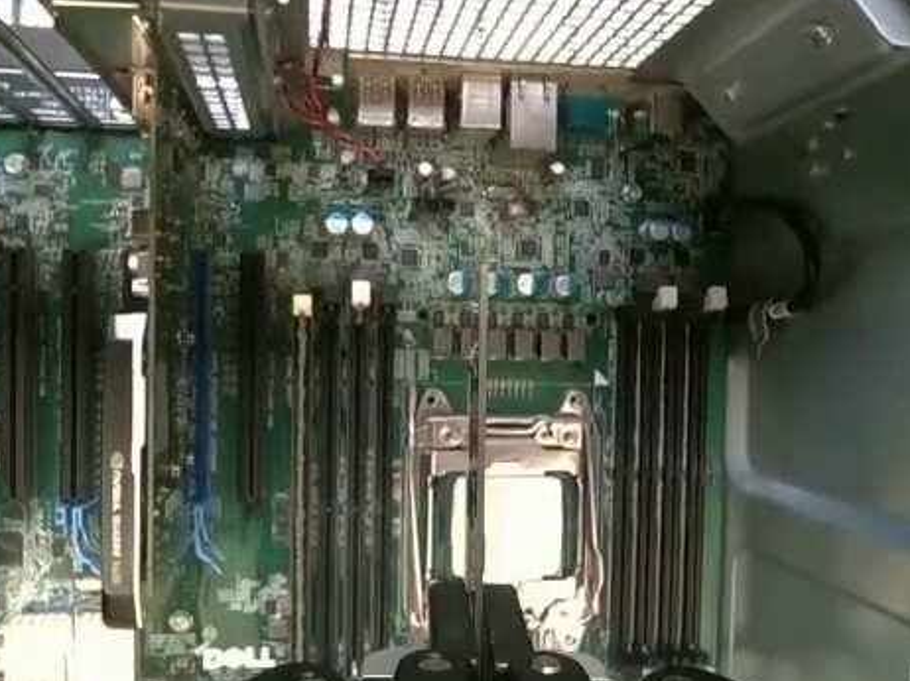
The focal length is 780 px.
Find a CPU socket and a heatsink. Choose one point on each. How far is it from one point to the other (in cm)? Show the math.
CPU socket: pixel (524, 528), depth ~ 29.4 cm
Heatsink: pixel (62, 676), depth ~ 27.2 cm
Offset across the image ~ 17.3 cm
Depth offset = 29.4 - 27.2 = 2.2 cm
Total distance = sqrt(offset across the image**2 + depth offset**2) = sqrt(17.3**2 + 2.2**2) = 17.4 cm
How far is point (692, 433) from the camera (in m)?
0.306
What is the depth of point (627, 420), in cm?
30.4
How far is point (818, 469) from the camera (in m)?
0.259
